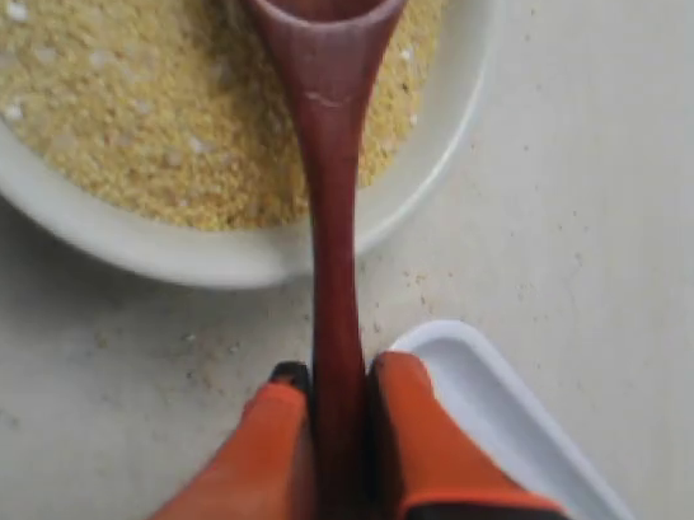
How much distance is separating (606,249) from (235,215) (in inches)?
7.67

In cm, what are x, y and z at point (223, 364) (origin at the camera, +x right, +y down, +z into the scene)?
(-3.8, 3.2, 19.2)

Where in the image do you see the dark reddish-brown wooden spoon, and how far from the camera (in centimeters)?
(327, 154), 10.8 centimeters

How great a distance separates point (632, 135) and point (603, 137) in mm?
19

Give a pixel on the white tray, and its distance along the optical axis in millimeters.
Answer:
[515,427], 256 millimeters

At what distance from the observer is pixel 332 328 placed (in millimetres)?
106

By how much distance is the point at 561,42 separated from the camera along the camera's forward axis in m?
0.244

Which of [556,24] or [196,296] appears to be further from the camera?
[556,24]

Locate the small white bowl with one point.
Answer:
(251, 252)

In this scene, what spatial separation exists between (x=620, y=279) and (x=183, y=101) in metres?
0.223

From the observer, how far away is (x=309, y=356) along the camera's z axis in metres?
0.208

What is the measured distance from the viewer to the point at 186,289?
0.183 metres

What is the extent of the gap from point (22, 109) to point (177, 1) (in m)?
0.038

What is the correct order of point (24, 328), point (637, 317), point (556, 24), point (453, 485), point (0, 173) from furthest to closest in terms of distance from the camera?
point (637, 317), point (556, 24), point (24, 328), point (0, 173), point (453, 485)

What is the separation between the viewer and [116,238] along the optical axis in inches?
4.72

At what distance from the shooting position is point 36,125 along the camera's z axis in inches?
4.54

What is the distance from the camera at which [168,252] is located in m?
0.126

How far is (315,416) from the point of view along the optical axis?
105 millimetres

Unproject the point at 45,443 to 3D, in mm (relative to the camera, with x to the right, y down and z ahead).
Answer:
(-81, 49, 169)

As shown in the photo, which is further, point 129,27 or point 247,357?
point 247,357
